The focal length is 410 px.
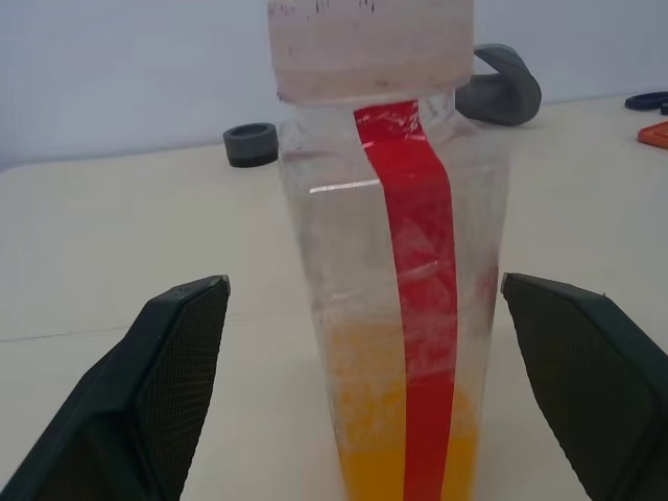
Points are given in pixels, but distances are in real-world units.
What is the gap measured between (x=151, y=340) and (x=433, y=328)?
0.056m

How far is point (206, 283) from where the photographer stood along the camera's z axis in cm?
9.2

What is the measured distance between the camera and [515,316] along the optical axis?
9.7 centimetres

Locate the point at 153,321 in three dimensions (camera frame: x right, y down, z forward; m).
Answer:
(-0.031, 0.012, 0.070)

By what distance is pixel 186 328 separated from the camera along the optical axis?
2.90 inches

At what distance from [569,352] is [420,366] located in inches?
1.19

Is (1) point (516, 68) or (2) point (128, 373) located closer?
(2) point (128, 373)

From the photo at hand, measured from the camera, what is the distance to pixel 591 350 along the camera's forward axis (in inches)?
2.71

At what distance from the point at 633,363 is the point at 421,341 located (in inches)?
1.53

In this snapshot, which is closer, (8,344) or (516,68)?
(8,344)

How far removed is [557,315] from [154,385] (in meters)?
0.073

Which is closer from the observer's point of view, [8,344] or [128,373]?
[128,373]

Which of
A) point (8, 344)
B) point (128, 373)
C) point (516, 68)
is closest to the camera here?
point (128, 373)

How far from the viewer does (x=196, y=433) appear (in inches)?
3.00

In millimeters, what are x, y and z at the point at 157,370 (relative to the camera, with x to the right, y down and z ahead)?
(-27, 18, 62)

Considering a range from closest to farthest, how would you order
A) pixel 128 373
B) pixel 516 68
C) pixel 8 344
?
1. pixel 128 373
2. pixel 8 344
3. pixel 516 68

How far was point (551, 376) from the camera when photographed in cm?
8.1

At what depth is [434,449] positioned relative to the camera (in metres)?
0.102

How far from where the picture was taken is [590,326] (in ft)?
0.229

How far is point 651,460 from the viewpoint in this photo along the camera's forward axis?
6.2 cm

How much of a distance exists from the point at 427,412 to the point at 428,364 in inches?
0.55

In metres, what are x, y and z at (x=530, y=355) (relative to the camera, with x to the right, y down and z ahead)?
(0.043, 0.022, 0.090)
